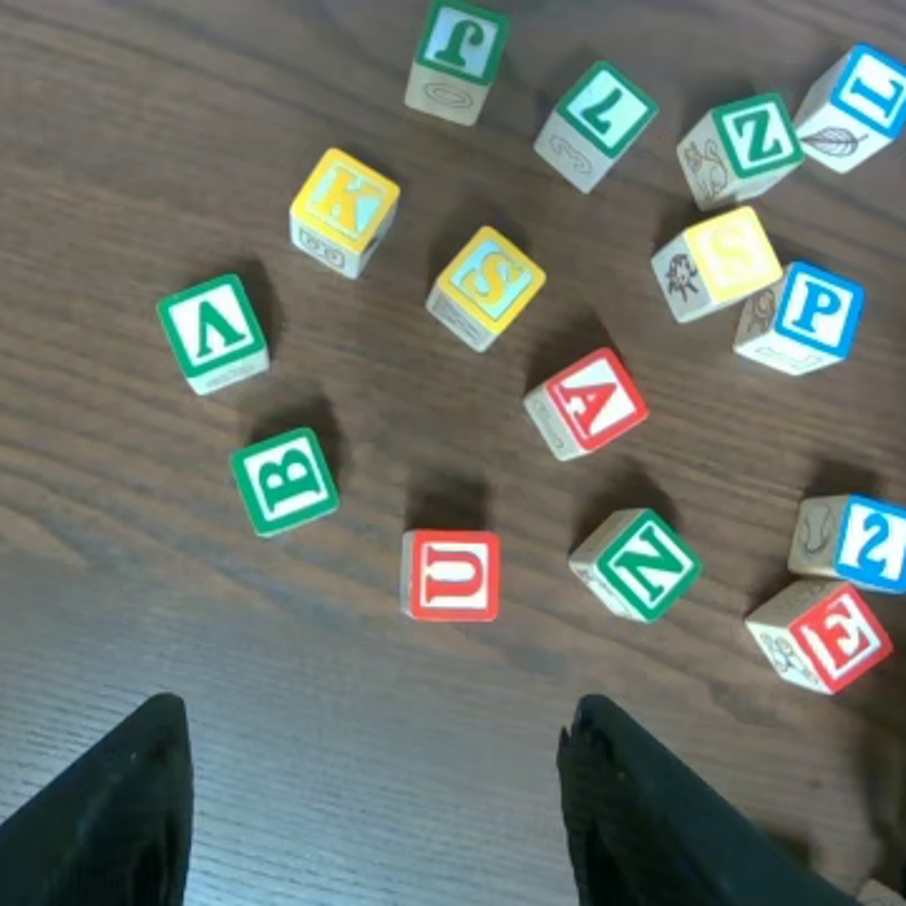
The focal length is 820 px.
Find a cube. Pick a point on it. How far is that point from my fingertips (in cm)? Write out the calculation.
Where the fingertips would meet: pixel (363, 744), depth ≈ 9.5 cm
Cube: pixel (346, 205), depth ≈ 29.2 cm
Ahead = object depth − fingertip depth = 29.2 − 9.5 = 19.7 cm
Right of the fingertips ≈ -0.8 cm
Down from the fingertips ≈ -12.3 cm
Total distance = √(ahead² + right² + down²) = √(19.7² + (-0.8)² + (-12.3)²) = 23.2 cm
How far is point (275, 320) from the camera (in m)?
0.316
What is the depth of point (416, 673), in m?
0.305
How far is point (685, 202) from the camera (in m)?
0.335
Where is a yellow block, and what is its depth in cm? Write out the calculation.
Pixel: (492, 280)
Edge pixels: (462, 254), (523, 306)
Size in pixels = √((523 − 462)² + (306 − 254)²) = 80 px
True size ≈ 2.9 cm
Depth = focal length × true size ÷ size in pixels = 820 × 2.9 ÷ 80 = 29.7 cm
